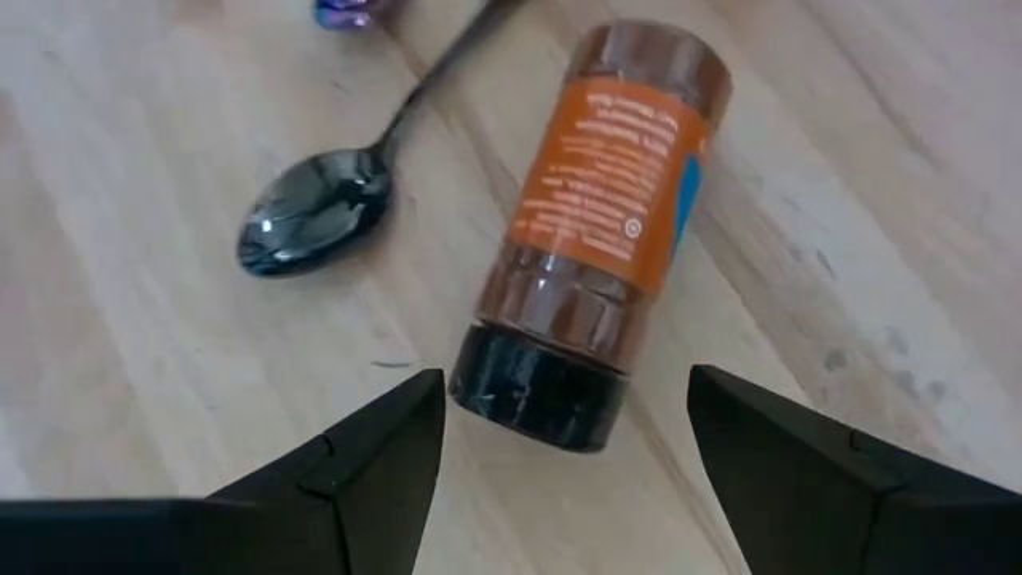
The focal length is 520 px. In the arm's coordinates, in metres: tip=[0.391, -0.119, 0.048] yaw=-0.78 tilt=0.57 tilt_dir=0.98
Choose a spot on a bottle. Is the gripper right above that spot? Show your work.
Bottle: at (577, 278)
Going straight down, the gripper lands at: (564, 384)
Gap right in the picture: about 0.004 m
Gap up in the picture: about 0.023 m
Picture right, in the arm's axes = (cos(yaw), sin(yaw)) = (cos(-0.78), sin(-0.78)) = (0.711, -0.703)
Picture up, in the arm's axes = (-sin(yaw), cos(yaw)) = (0.703, 0.711)
Move = gap right * picture right + gap up * picture up = 0.004 * (0.711, -0.703) + 0.023 * (0.703, 0.711) = (0.019, 0.014) m
Target = tip + move = (0.391, -0.119) + (0.019, 0.014) = (0.410, -0.105) m
Length of the move = sqrt(0.019^2 + 0.014^2) = 0.024 m
Lined up (within 0.02 m)? 0.024 >= 0.02, so no
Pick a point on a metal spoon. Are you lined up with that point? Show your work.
Metal spoon: at (321, 206)
Going straight down, the gripper lands at: (564, 384)
Gap right in the picture: about -0.073 m
Gap up in the picture: about 0.053 m
Picture right, in the arm's axes = (cos(yaw), sin(yaw)) = (cos(-0.78), sin(-0.78)) = (0.711, -0.703)
Picture up, in the arm's axes = (-sin(yaw), cos(yaw)) = (0.703, 0.711)
Move = gap right * picture right + gap up * picture up = -0.073 * (0.711, -0.703) + 0.053 * (0.703, 0.711) = (-0.015, 0.089) m
Target = tip + move = (0.391, -0.119) + (-0.015, 0.089) = (0.376, -0.030) m
Length of the move = sqrt((-0.015)^2 + 0.089^2) = 0.090 m
Lined up (within 0.02 m)? 0.090 >= 0.02, so no
